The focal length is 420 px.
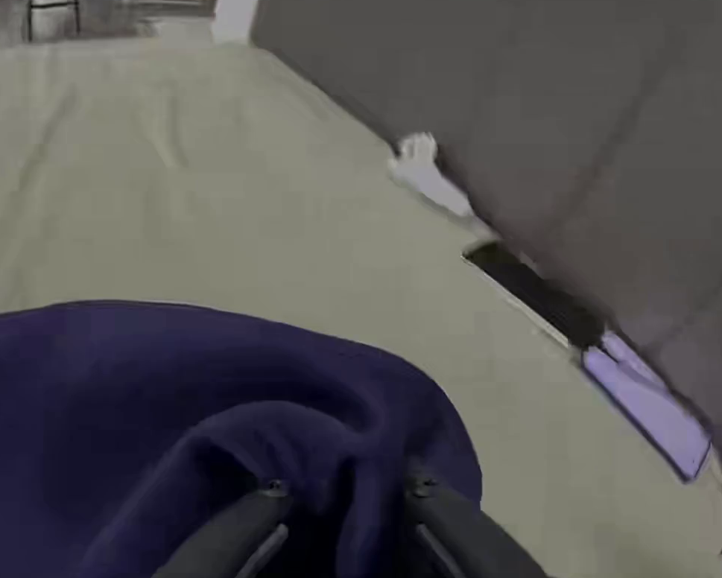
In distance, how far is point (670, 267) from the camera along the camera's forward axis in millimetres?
328

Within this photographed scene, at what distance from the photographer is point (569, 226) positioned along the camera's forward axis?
1.320 ft

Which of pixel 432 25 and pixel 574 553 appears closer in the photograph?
pixel 574 553

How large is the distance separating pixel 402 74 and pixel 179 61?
13.13 inches

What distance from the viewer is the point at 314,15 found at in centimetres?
61.6

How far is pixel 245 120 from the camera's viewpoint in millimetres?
452

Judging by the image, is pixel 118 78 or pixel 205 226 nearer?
pixel 205 226

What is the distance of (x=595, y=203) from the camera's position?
0.373 metres

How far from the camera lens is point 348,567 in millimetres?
84

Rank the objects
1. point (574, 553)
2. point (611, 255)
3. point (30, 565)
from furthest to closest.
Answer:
point (611, 255), point (574, 553), point (30, 565)

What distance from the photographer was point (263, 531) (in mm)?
76

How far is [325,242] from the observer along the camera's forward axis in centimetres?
33.5

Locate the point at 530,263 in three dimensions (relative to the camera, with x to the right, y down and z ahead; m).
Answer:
(0.186, -0.028, 0.442)

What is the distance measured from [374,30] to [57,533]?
63.4cm

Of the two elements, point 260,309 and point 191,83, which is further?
point 191,83

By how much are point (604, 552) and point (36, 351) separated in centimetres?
33.5

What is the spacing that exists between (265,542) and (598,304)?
42.0 cm

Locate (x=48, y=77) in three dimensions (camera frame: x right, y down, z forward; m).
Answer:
(-0.395, -0.268, 0.395)

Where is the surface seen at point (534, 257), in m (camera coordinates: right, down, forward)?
(0.192, -0.035, 0.443)

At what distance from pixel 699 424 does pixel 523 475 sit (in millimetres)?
258

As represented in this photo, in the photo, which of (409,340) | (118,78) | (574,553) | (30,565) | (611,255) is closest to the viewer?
(30,565)

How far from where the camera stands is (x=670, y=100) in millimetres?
287

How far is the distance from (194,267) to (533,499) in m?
0.263
